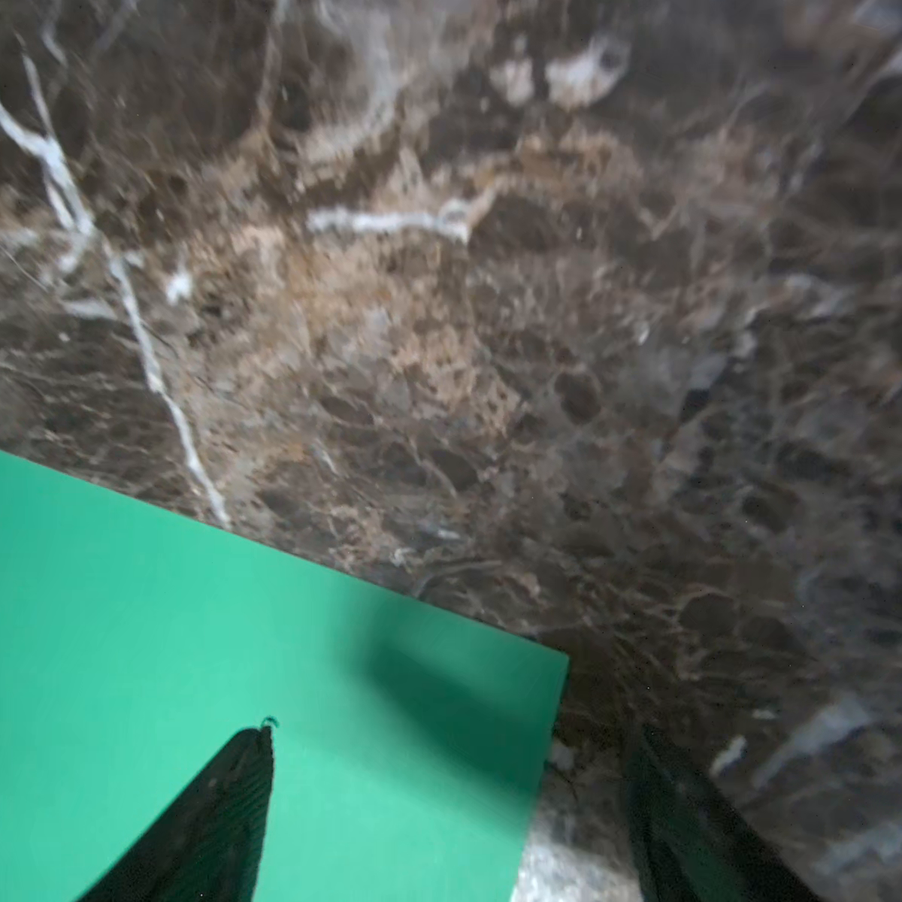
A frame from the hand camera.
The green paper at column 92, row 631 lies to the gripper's left.
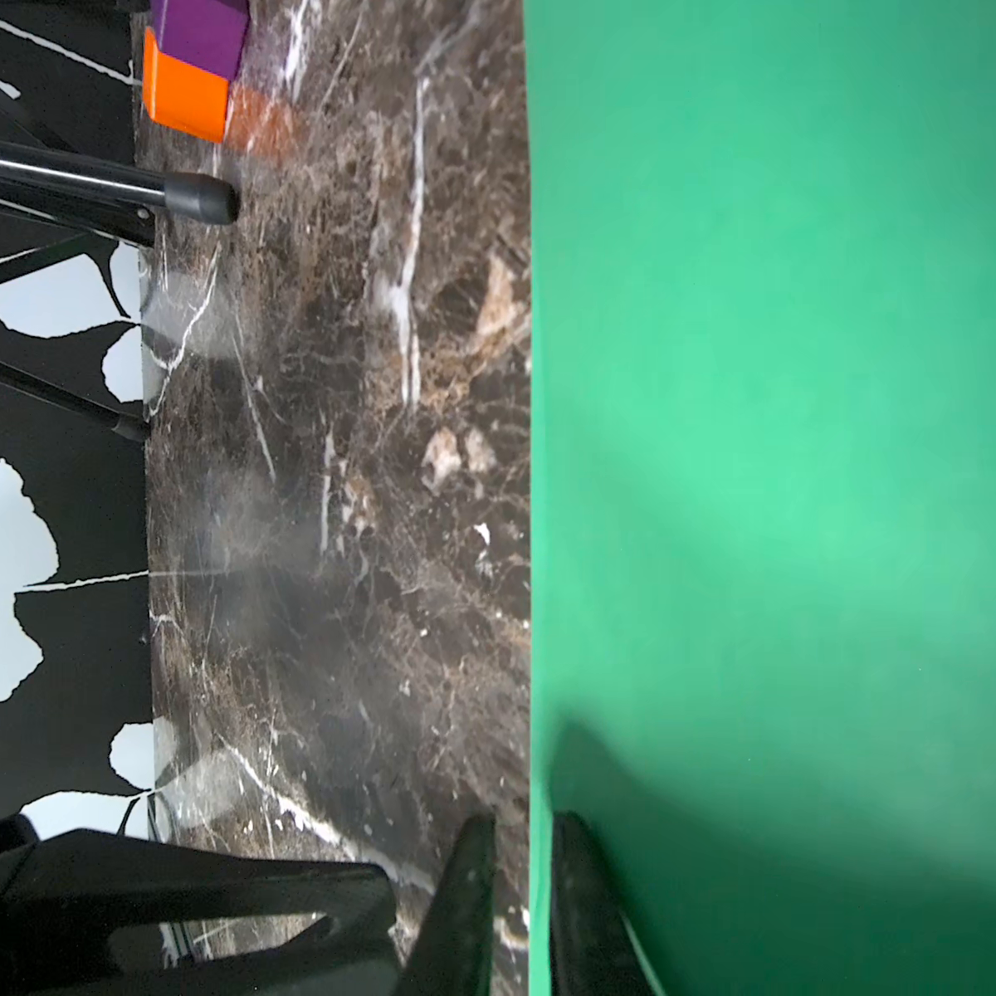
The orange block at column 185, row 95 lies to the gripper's left.
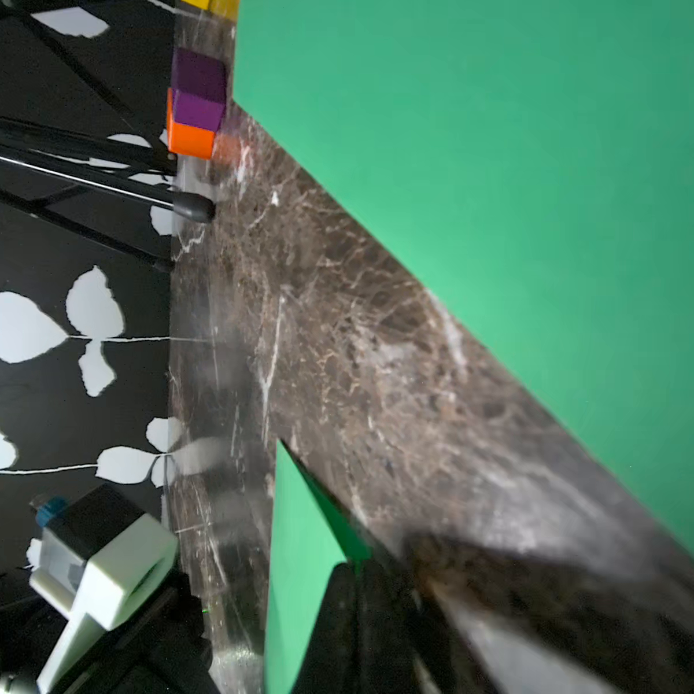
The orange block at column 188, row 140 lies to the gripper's left.
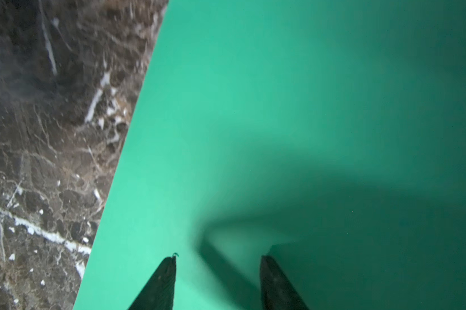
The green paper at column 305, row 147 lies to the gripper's right.
